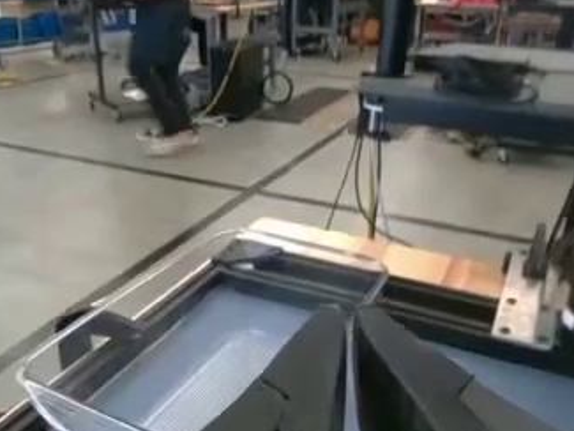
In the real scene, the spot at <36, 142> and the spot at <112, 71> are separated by 131.8 centimetres, point to point.
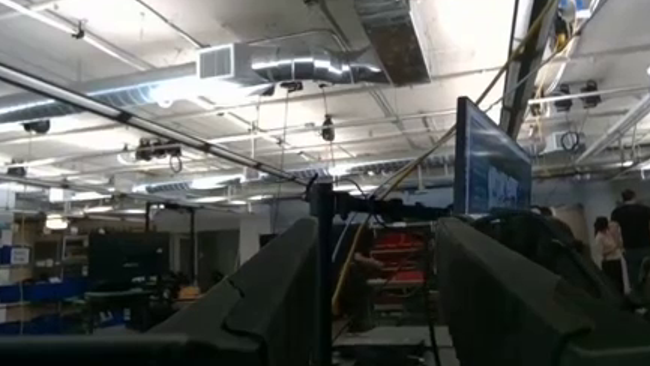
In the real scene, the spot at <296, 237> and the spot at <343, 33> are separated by 401.2 centimetres, point to point.
